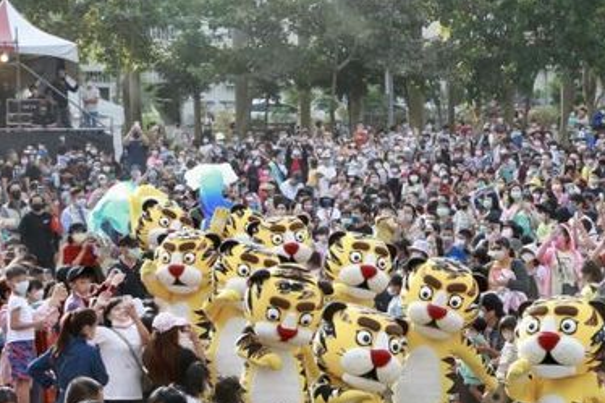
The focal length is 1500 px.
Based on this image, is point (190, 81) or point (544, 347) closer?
point (544, 347)

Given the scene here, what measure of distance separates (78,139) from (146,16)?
25.0ft

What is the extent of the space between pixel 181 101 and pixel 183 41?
742 centimetres

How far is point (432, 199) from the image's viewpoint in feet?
67.4

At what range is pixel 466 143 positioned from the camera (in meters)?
31.5

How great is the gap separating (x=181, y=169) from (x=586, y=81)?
16472mm

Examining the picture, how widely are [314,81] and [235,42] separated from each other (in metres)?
2.58

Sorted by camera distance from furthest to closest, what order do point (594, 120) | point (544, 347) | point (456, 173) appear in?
point (594, 120) > point (456, 173) > point (544, 347)

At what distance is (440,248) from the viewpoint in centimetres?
1717

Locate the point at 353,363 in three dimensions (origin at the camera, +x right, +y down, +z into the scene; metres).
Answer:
(0.31, 1.00, 9.25)

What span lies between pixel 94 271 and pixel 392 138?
17.9 meters

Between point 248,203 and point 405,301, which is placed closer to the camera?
point 405,301

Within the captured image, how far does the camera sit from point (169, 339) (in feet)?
34.2

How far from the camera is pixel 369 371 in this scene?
364 inches

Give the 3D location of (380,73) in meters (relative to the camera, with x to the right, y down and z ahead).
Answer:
(2.14, -3.48, 40.99)

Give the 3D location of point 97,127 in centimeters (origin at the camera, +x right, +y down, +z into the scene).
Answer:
(-431, -157, 3199)

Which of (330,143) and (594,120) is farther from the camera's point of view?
(594,120)

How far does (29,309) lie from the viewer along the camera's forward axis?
11617 millimetres

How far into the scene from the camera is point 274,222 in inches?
551

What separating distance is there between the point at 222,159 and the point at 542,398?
1968cm

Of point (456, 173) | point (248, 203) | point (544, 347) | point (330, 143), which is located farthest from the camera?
point (330, 143)

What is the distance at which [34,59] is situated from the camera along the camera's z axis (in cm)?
3313

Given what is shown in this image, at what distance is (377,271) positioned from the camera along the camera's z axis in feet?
39.2
